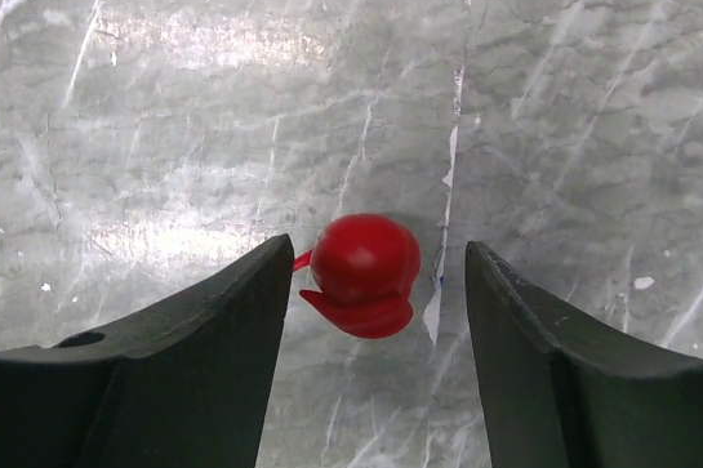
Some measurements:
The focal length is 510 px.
sideways offset the red toy at (x=365, y=258) vs gripper
left 3 millimeters
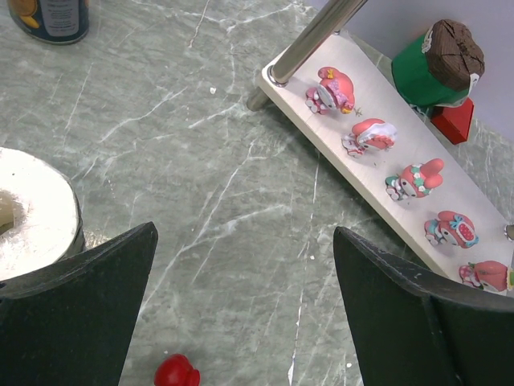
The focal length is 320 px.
sideways offset the red toy at (x=175, y=371) vs gripper
left 62 millimeters
